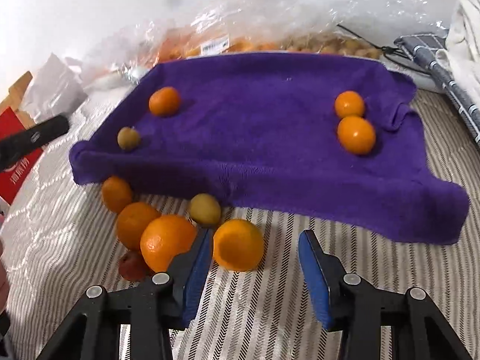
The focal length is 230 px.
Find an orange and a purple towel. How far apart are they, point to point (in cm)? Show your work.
Orange: at (238, 244), depth ≈ 13.5 cm
Purple towel: at (269, 131), depth ≈ 22.4 cm
Offset in the image plane ≈ 8.9 cm
Depth offset = 22.4 - 13.5 = 8.9 cm
Straight-line distance = sqrt(offset in the image plane^2 + depth offset^2) = sqrt(8.9^2 + 8.9^2) = 12.6 cm
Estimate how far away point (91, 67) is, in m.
0.341
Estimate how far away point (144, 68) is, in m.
0.341
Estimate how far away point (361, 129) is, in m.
0.173
